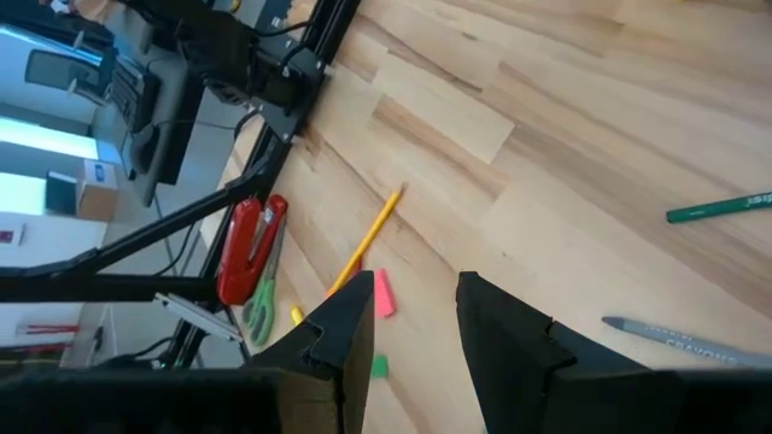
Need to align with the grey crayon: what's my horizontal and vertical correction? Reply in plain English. About 188 mm to the right and 92 mm down.
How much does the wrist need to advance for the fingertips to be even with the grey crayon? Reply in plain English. Looks like 80 mm.
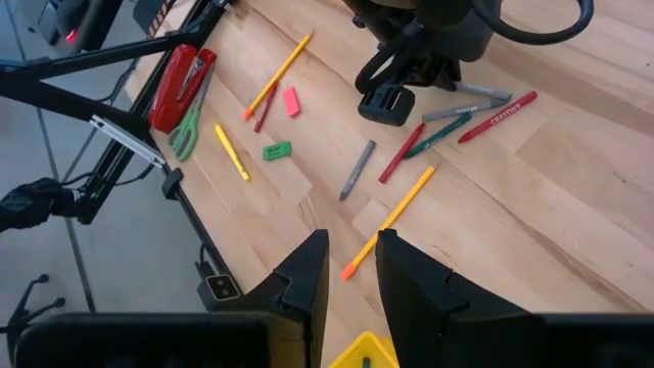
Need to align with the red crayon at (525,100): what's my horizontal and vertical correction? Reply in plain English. About 198 mm to the right and 20 mm up.
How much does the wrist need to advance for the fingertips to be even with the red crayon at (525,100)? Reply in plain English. Looks like 255 mm.
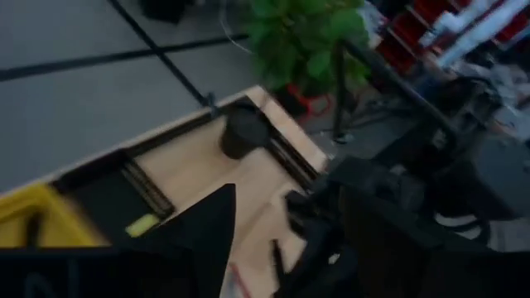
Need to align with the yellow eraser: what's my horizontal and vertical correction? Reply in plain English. About 221 mm to the left and 220 mm down.
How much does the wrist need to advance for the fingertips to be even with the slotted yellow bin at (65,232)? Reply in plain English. Looks like 232 mm.
